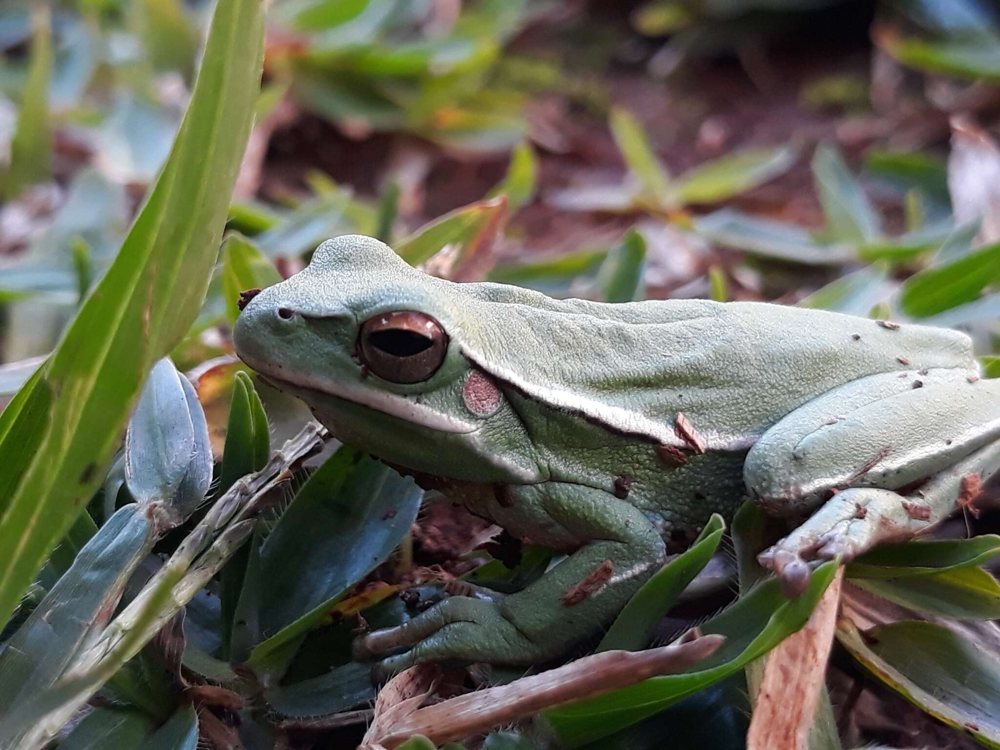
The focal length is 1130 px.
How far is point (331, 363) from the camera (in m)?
0.083
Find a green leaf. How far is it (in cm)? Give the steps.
Pixel: (235, 467)
Opposite edges: (225, 655), (249, 377)
Apparent size = sqrt((249 - 225)^2 + (655 - 377)^2) = 279 px
Actual size: about 2.2 cm
Depth = focal length * actual size / apparent size = 1130 * 2.2 / 279 = 8.9 cm
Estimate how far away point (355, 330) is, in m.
0.083
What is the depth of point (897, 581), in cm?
8.7
